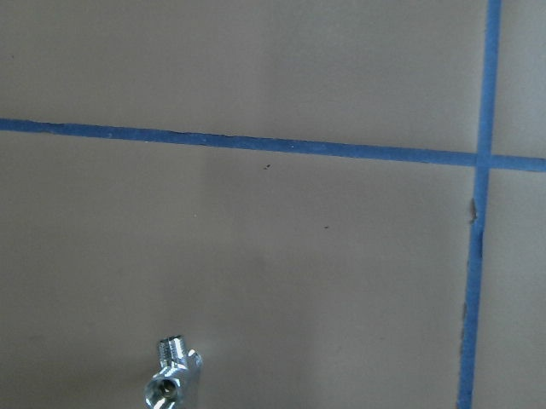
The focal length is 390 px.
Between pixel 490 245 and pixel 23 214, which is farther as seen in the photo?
pixel 23 214

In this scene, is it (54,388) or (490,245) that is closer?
(490,245)

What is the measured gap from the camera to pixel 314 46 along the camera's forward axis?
30.8 centimetres

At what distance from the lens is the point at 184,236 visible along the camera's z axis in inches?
12.27

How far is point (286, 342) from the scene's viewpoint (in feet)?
0.99

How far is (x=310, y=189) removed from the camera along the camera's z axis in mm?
304

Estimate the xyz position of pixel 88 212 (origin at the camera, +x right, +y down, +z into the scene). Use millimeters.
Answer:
(-150, 8, 319)

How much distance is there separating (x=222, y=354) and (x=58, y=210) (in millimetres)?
176

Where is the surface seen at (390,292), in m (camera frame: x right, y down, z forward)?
(0.087, 0.067, 0.297)

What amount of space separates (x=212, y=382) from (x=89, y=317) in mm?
112

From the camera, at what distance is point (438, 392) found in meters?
0.29

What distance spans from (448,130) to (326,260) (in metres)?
0.13

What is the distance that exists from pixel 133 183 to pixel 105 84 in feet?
0.28

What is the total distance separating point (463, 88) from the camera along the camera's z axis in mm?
297

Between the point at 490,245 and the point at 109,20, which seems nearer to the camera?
the point at 490,245

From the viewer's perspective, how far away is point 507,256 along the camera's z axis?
291mm

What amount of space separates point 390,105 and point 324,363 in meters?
0.20

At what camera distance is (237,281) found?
30.7cm

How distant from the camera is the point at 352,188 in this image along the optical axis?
0.990 feet

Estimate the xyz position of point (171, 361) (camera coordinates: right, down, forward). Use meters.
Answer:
(-0.071, 0.110, 0.272)

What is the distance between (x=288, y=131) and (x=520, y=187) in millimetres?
178
